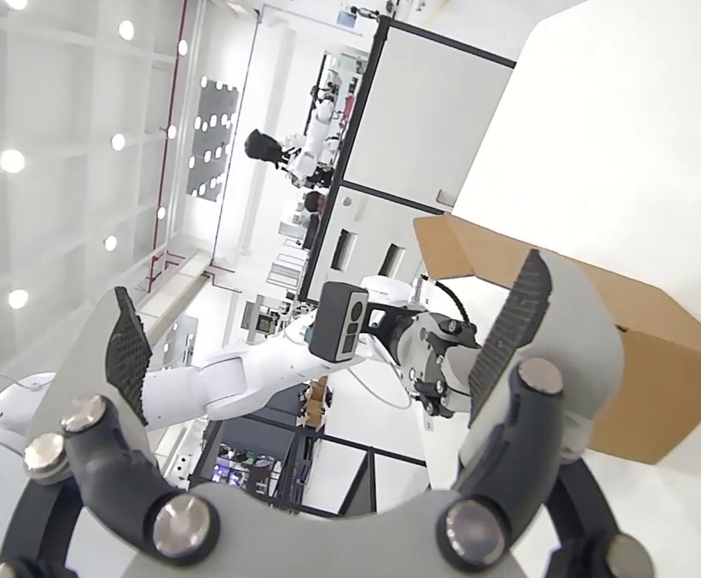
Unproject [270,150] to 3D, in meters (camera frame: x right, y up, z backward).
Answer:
(-0.495, 0.805, -2.236)

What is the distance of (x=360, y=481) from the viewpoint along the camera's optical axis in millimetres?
1629

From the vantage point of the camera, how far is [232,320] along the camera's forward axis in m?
6.53

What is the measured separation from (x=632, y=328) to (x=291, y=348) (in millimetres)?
427

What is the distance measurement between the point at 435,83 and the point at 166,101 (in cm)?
635.0

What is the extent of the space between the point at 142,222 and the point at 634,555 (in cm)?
704.8

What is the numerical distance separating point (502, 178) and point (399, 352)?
0.31 metres

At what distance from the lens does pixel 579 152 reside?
387mm

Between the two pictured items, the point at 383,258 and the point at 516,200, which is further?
the point at 383,258

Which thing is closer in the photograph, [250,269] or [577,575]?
[577,575]

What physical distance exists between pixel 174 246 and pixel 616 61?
7.34 metres

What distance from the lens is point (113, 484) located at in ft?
0.21

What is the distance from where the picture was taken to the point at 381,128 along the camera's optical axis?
889 millimetres

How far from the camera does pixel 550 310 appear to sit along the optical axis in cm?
8.6

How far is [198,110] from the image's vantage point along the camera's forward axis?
605.5cm

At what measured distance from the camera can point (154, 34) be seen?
516.1cm

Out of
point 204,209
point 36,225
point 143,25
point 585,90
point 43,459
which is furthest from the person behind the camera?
point 204,209

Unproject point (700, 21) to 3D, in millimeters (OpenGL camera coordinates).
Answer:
(265, 200, -266)

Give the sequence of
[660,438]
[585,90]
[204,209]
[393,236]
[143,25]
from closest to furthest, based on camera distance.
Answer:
1. [660,438]
2. [585,90]
3. [393,236]
4. [143,25]
5. [204,209]

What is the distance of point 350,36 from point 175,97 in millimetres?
2938

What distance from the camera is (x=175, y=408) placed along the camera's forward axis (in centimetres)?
55.7

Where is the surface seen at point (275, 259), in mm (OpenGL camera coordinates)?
(-1382, 480, -6718)

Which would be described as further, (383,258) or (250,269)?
(250,269)
